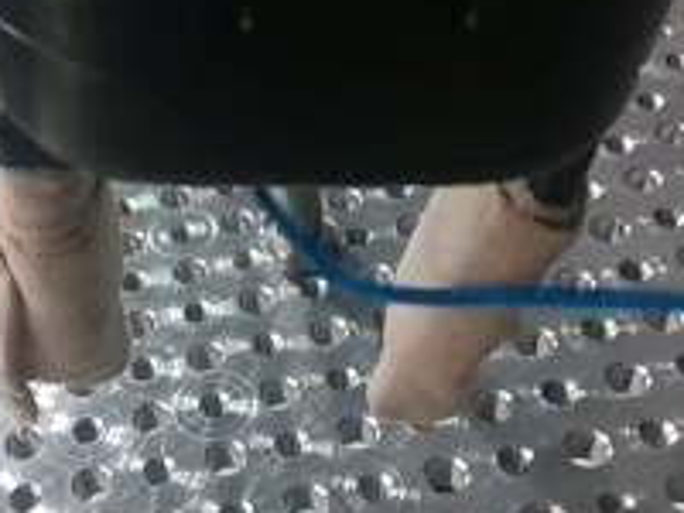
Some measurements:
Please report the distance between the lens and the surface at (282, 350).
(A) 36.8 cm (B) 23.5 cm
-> B
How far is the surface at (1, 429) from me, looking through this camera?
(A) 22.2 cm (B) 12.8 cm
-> A
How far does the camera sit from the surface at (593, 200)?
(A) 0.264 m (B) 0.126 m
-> A
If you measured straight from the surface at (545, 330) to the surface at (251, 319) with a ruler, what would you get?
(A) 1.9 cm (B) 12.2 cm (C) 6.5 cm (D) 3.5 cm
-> C
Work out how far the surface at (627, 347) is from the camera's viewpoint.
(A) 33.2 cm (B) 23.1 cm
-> B
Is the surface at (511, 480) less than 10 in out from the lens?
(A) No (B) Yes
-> B
